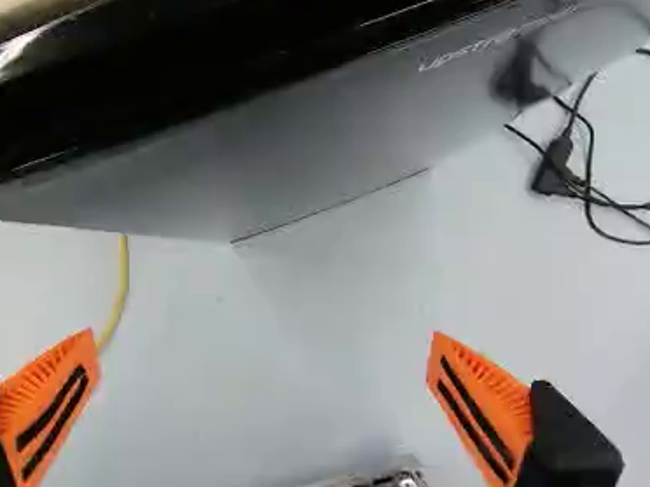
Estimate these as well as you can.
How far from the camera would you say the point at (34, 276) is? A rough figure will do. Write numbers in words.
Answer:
Eighty-five centimetres.
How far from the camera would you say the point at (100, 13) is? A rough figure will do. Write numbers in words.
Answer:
Twelve centimetres.
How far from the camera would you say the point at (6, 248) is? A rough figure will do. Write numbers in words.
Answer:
Eighty-four centimetres.
